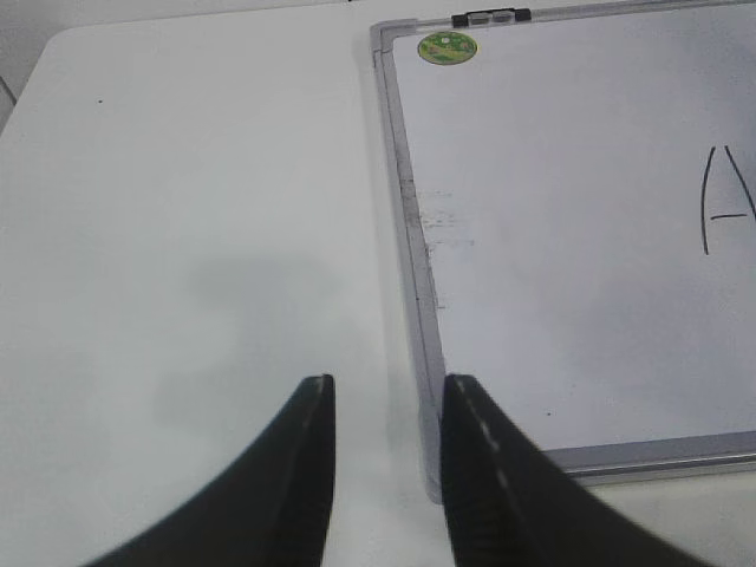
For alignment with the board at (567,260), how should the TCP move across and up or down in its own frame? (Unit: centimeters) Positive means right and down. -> 12.0, 6.2
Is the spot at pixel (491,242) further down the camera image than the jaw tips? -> no
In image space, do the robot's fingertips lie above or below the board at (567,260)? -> below
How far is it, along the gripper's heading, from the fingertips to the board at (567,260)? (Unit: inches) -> 10.1
